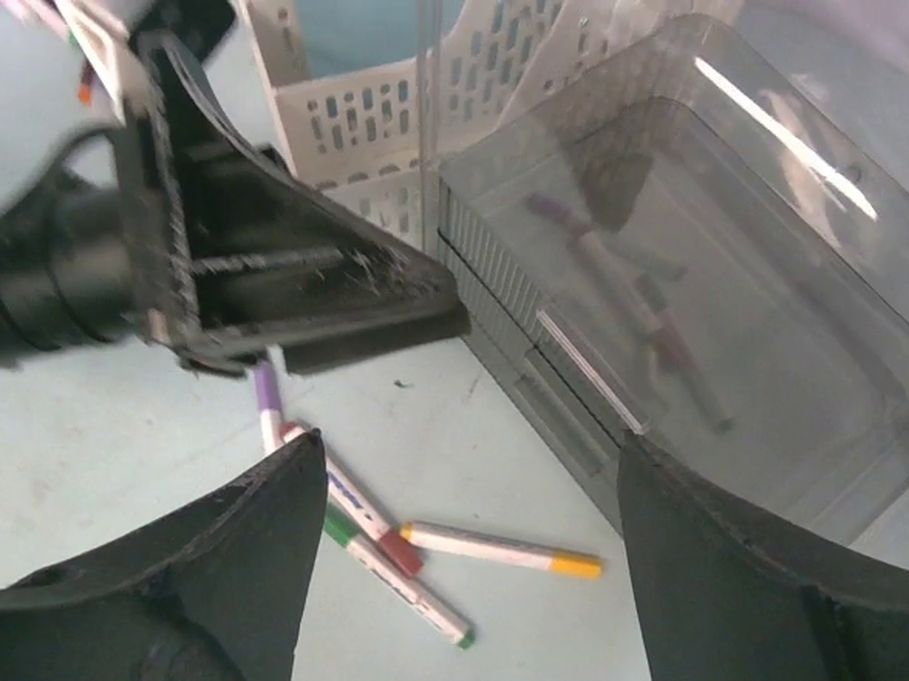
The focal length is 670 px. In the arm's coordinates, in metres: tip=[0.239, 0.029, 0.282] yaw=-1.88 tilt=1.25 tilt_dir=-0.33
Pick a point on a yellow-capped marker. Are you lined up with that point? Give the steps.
Yellow-capped marker: at (430, 536)
Spot straight below the gripper: (451, 557)
Error right in the picture ≈ -0.013 m
Error up in the picture ≈ 0.011 m
Picture right, in the arm's axes = (cos(yaw), sin(yaw)) = (cos(-1.88), sin(-1.88)) = (-0.304, -0.953)
Picture up, in the arm's axes = (-sin(yaw), cos(yaw)) = (0.953, -0.304)
Move = error right * picture right + error up * picture up = -0.013 * (-0.304, -0.953) + 0.011 * (0.953, -0.304) = (0.014, 0.009) m
Target = tip + move = (0.239, 0.029) + (0.014, 0.009) = (0.253, 0.038) m
Distance to move = sqrt(0.014^2 + 0.009^2) = 0.017 m
Lined up (within 0.02 m)? 0.017 < 0.02, so yes
